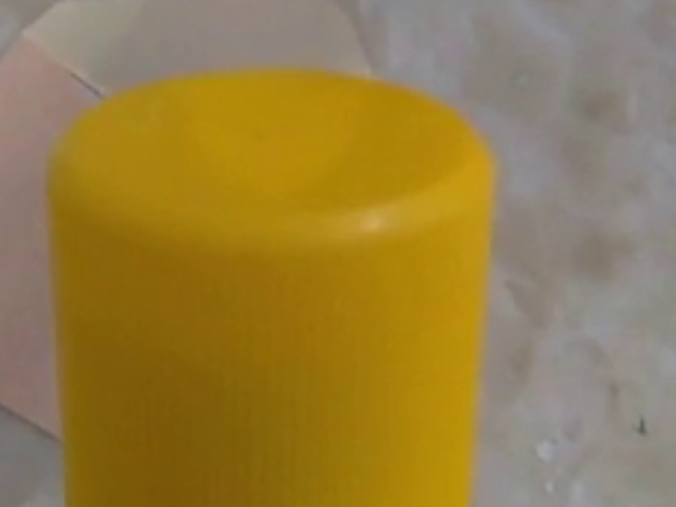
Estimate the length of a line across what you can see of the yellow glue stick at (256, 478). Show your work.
Real span ≈ 2.3 cm
Edge pixels: (69, 478), (467, 478)
Apparent span = 467 - 69 = 398 px
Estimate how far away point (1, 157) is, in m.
0.361
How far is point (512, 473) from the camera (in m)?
0.378
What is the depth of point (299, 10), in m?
0.434
